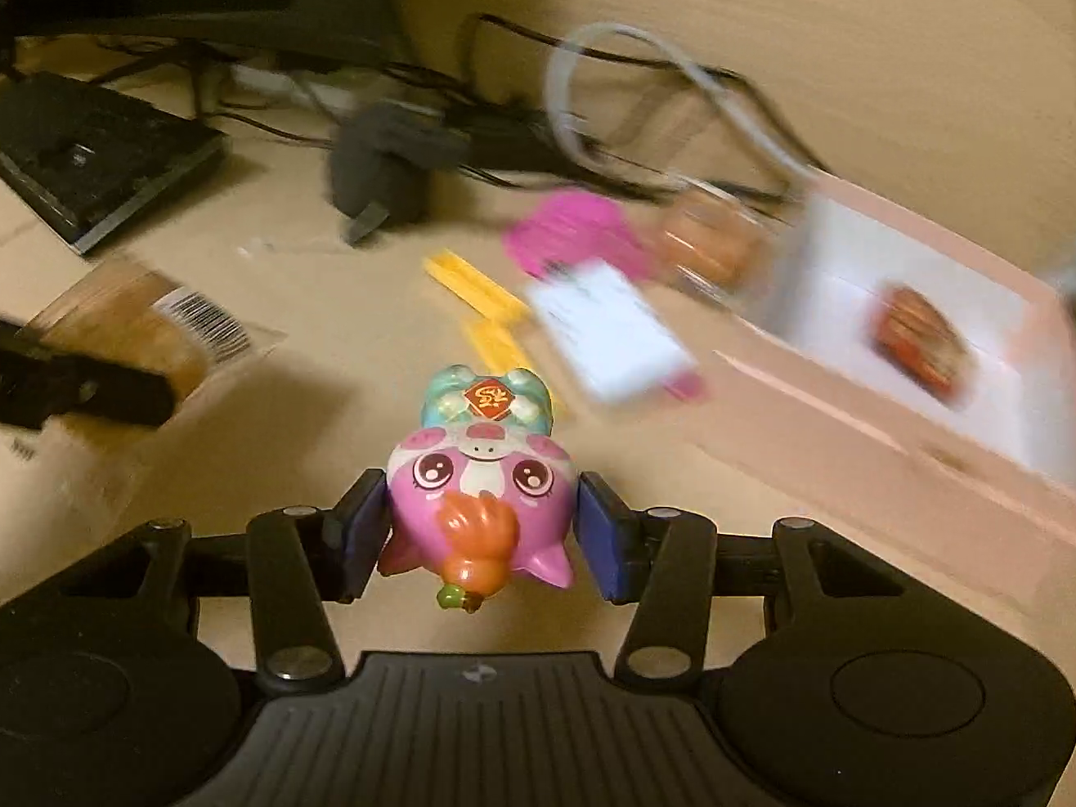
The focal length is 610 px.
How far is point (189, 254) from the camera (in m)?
0.343
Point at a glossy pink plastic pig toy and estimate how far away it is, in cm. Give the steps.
Position in the image: (482, 497)
Edges: (393, 511), (571, 519)
Span in pixels = sqrt((571 - 393)^2 + (519 - 511)^2) = 178 px
Real span: about 3.8 cm
Distance = focal length * real span / span in pixels = 610 * 3.8 / 178 = 13.0 cm
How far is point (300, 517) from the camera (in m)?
0.098
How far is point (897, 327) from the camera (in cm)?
28.7
